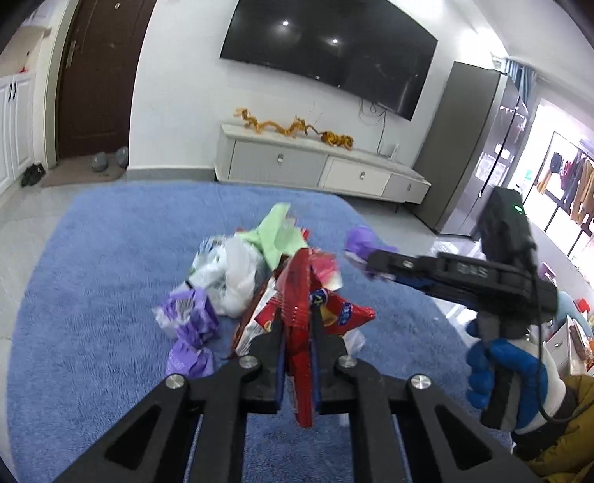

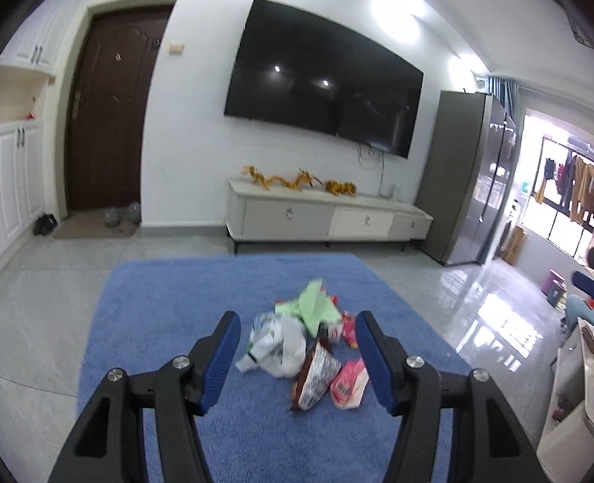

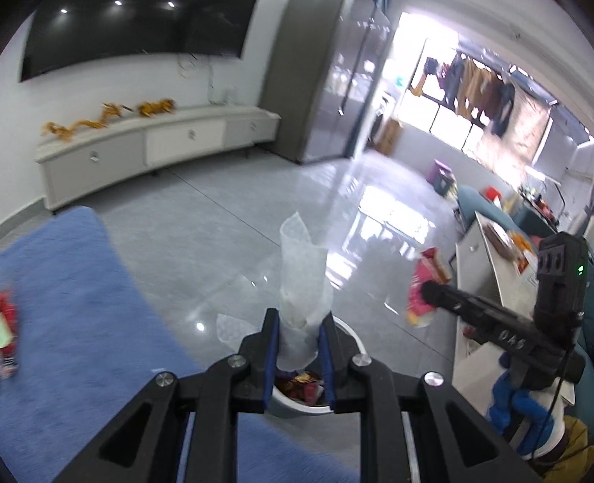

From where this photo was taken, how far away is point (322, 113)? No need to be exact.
181cm
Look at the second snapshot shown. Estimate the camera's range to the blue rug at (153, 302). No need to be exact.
33cm
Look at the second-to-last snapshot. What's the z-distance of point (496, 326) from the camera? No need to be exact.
122cm
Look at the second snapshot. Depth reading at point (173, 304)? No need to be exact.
34cm
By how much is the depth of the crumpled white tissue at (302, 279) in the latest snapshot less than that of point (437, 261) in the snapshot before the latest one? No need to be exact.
197cm
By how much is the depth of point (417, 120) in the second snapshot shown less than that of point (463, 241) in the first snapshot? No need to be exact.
33cm
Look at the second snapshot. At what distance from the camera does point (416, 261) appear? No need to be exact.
198cm
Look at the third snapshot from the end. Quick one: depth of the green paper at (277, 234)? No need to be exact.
28cm
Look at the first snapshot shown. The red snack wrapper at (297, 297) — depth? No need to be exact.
11cm
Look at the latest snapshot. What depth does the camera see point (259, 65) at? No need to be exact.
168cm
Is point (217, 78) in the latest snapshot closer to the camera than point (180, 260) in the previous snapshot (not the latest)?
No
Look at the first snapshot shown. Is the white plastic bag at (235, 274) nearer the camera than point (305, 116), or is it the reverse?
The white plastic bag at (235, 274)
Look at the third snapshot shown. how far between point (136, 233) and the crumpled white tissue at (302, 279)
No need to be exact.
113cm
